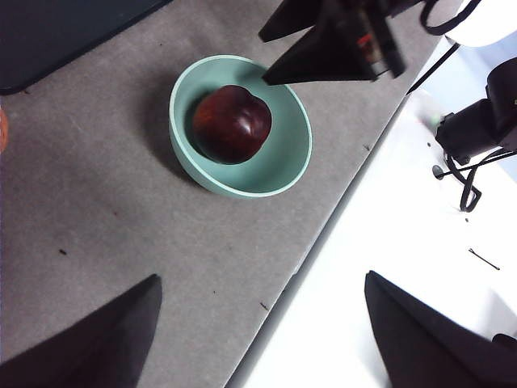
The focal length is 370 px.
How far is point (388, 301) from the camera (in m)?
0.100
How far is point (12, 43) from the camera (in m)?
0.273
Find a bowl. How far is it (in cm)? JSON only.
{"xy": [280, 162], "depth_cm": 32.2}
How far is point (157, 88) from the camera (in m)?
0.322
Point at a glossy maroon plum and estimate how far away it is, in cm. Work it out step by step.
Location: (232, 119)
Edge pixels: (209, 157), (251, 93)
Size in pixels = √((251 − 209)² + (157 − 93)²) = 77 px
Real size ≈ 6.1 cm
Distance from the camera = focal length × real size / size in pixels = 370 × 6.1 / 77 = 29.3 cm
